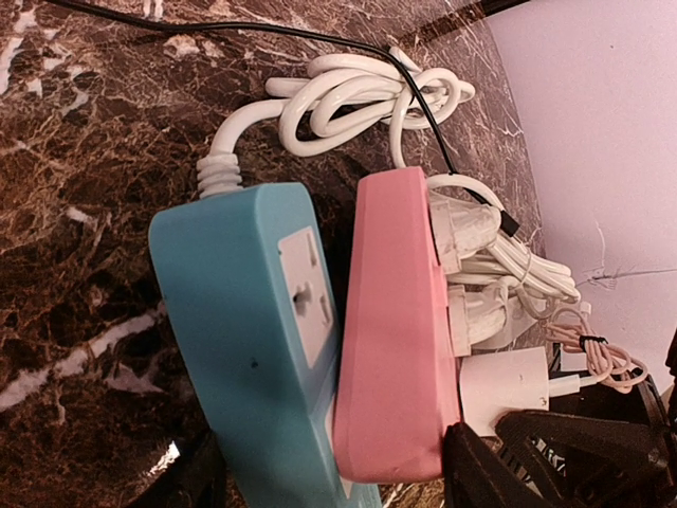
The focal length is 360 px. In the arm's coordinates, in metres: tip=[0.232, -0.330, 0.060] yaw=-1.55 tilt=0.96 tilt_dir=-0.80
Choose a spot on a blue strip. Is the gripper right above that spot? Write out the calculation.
Blue strip: pixel (238, 318)
Going straight down, the gripper lands at: (338, 447)
Offset right in the image ≈ -0.029 m
Offset up in the image ≈ 0.038 m
Image right, in the arm's axes = (cos(yaw), sin(yaw)) = (cos(-1.55), sin(-1.55)) = (0.021, -1.000)
Image up, in the arm's axes = (-sin(yaw), cos(yaw)) = (1.000, 0.021)
Move = offset right × image right + offset up × image up = -0.029 × (0.021, -1.000) + 0.038 × (1.000, 0.021) = (0.037, 0.030) m
New position = tip + move = (0.232, -0.330) + (0.037, 0.030) = (0.269, -0.300) m
Length of the move = √(0.037² + 0.030²) = 0.048 m
Lined up (within 0.02 m)? 0.048 ≥ 0.02, so no
